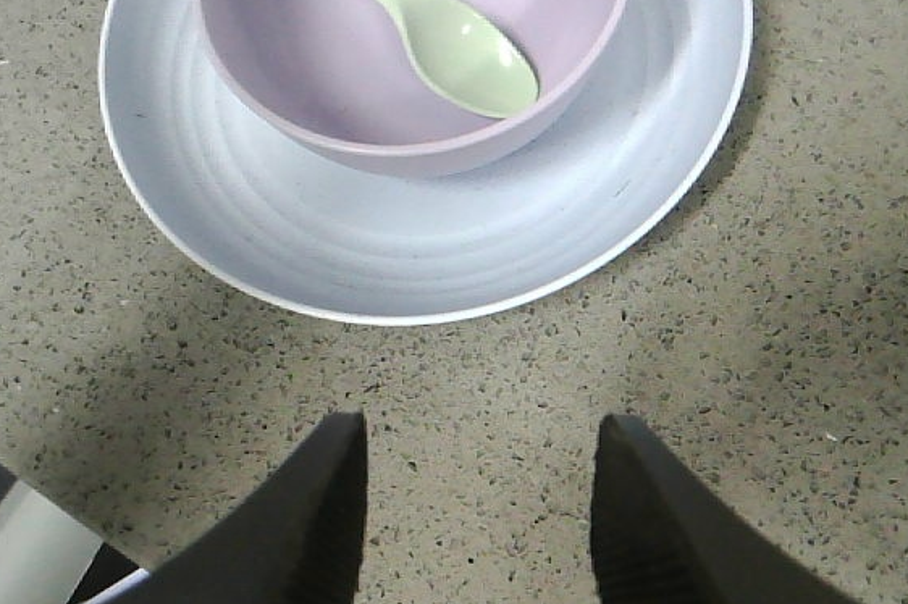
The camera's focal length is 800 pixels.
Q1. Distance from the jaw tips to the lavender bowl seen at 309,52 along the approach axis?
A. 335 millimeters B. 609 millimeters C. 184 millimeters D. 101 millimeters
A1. C

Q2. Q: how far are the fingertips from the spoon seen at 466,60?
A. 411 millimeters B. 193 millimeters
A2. B

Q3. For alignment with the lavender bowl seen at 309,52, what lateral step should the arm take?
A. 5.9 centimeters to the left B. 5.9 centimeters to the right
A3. A

